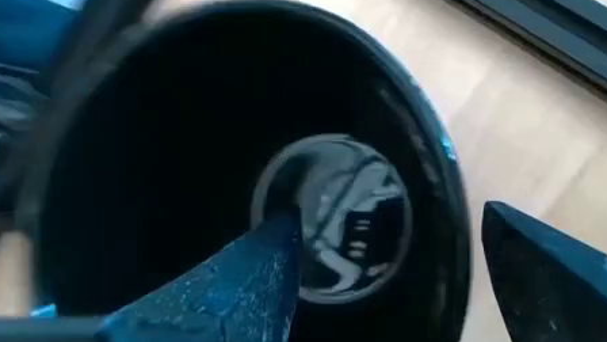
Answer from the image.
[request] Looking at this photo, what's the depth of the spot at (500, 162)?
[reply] 15.7 cm or so.
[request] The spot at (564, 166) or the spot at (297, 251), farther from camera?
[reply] I'd go with the spot at (564, 166).
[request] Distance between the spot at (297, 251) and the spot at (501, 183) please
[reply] I get 9.7 cm.
